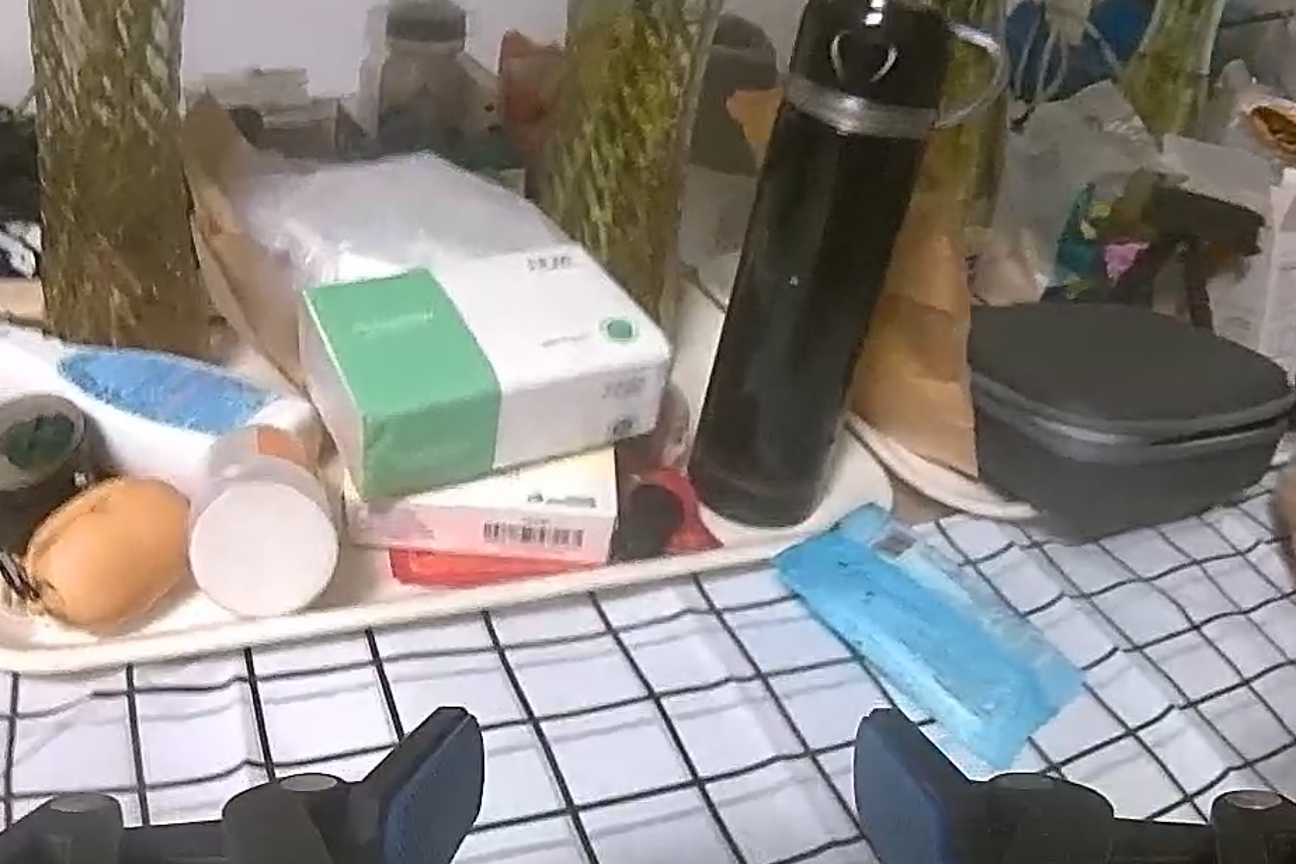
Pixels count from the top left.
Operator: Could you estimate how far the black flask seen at [871, 54] is from the camera? Tell me briefly.
Robot: Maybe 0.363m.
Operator: Actual length of the tissue box seen at [465, 371], please. Tell me briefly.
Robot: Somewhere around 0.140m.
Operator: Straight-line distance, the tissue box seen at [465, 371] to the blue packet seen at [902, 606]? Tell me briefly.
Robot: Best guess: 0.198m.
